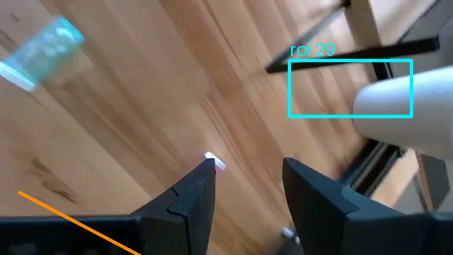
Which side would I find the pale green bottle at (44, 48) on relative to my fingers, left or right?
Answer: Left.
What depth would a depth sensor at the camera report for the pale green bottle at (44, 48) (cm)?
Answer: 19.2 cm.
